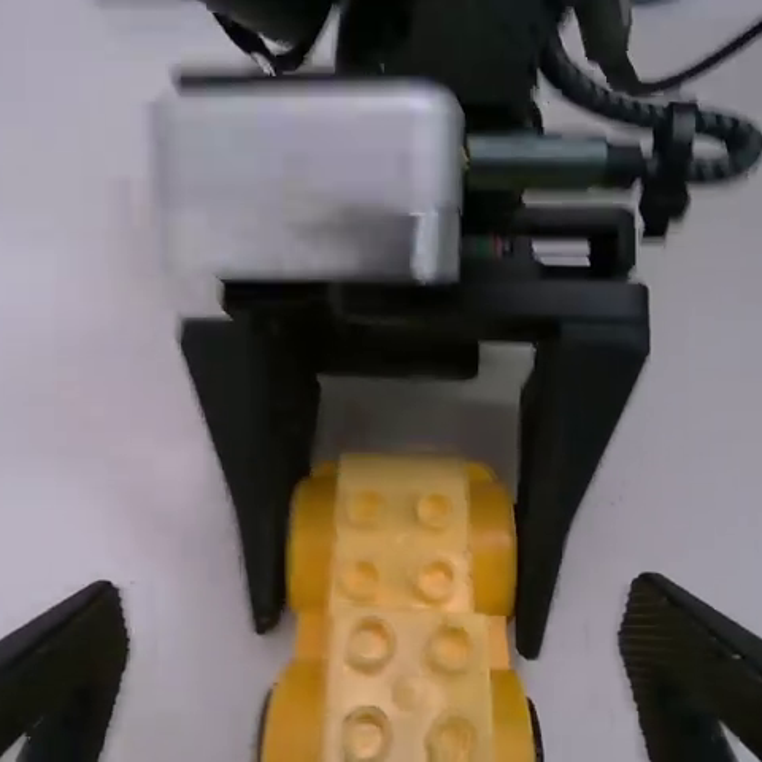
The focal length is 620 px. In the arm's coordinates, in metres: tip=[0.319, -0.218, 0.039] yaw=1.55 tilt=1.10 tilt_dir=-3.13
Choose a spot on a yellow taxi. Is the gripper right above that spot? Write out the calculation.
Yellow taxi: pixel (407, 532)
Spot straight below the gripper: (388, 666)
Offset right in the image ≈ 0.005 m
Offset up in the image ≈ 0.028 m
Image right, in the arm's axes = (cos(yaw), sin(yaw)) = (cos(1.55), sin(1.55)) = (0.021, 1.000)
Image up, in the arm's axes = (-sin(yaw), cos(yaw)) = (-1.000, 0.021)
Move = offset right × image right + offset up × image up = 0.005 × (0.021, 1.000) + 0.028 × (-1.000, 0.021) = (-0.028, 0.006) m
New position = tip + move = (0.319, -0.218) + (-0.028, 0.006) = (0.291, -0.212) m
Distance to move = √((-0.028)² + 0.006²) = 0.029 m
Lined up (within 0.02 m)? 0.029 ≥ 0.02, so no
